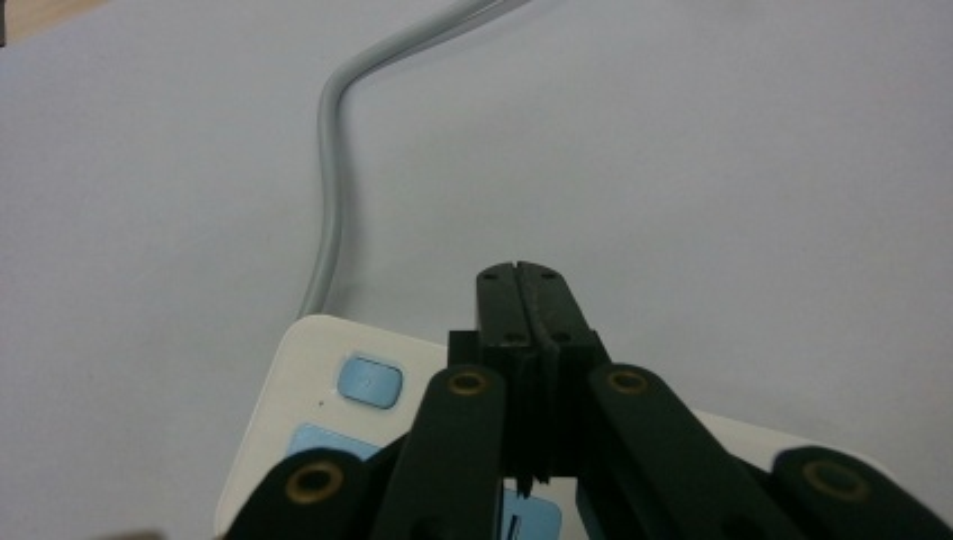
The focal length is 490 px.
[request] Judging by the image, how wide do you think the blue switch seen at [369, 379] is? Reply in plain English.
[reply] About 0.01 meters, judging by the image.
[request] Compute the depth of the blue switch seen at [369, 379] in camera coordinates. Reply in plain English.
[reply] 0.14 meters from the camera.
[request] From end to end, how long is the blue switch seen at [369, 379]? Reply in plain English.
[reply] close to 0.02 meters
